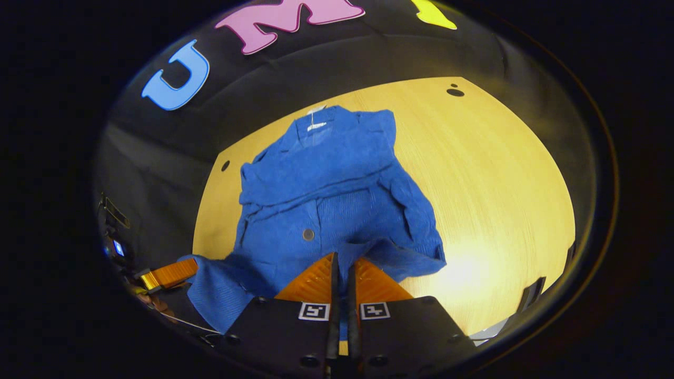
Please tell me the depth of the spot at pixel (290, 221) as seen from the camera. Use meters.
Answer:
0.30 meters
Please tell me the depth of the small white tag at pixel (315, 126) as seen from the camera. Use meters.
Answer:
0.44 meters
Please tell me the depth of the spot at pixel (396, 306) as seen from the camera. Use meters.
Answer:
0.06 meters
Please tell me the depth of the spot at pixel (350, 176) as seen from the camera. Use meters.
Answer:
0.28 meters
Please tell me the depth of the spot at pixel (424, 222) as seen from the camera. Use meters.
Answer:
0.21 meters
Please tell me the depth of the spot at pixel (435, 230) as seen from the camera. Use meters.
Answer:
0.20 meters
